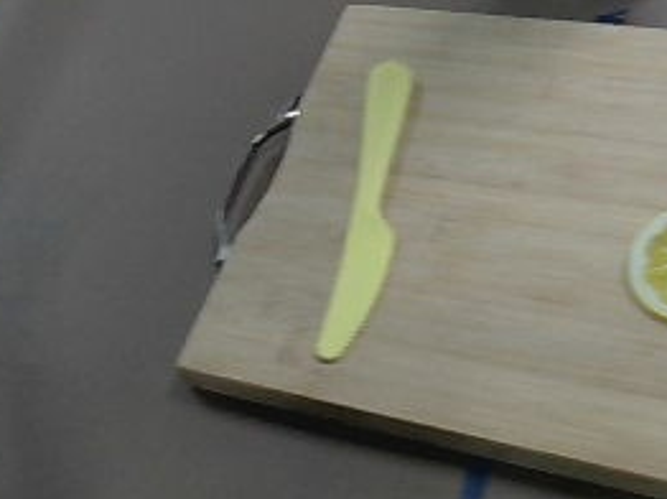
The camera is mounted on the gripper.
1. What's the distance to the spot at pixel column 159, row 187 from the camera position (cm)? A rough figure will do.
63 centimetres
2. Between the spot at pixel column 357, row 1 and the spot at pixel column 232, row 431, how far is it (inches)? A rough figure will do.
11 inches
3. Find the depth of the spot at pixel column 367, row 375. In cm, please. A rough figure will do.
51 centimetres
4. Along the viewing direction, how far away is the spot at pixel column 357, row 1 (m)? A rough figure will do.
0.68 metres
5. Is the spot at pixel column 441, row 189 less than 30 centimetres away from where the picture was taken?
No
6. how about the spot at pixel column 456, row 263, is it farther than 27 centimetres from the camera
Yes
